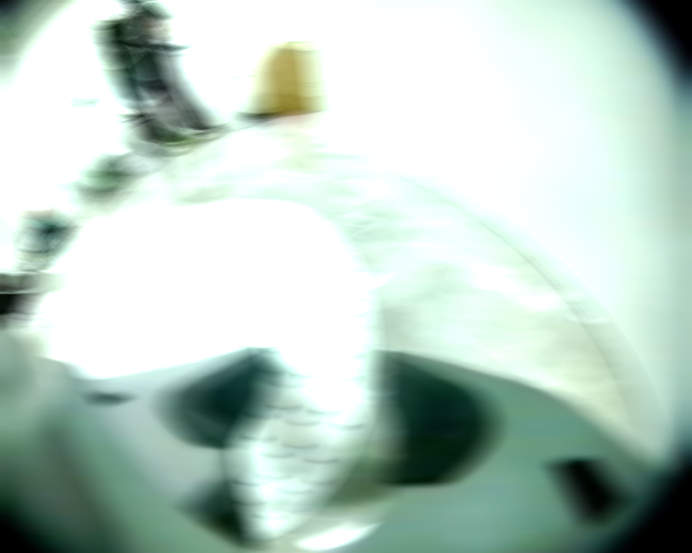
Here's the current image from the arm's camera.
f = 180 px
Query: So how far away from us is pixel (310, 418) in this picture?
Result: It's roughly 83 millimeters from the lens.
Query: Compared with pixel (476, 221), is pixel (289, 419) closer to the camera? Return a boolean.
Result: True
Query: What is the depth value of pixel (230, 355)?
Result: Roughly 68 millimeters from the viewpoint.
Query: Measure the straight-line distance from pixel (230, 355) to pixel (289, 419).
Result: It comes to 50 millimeters.
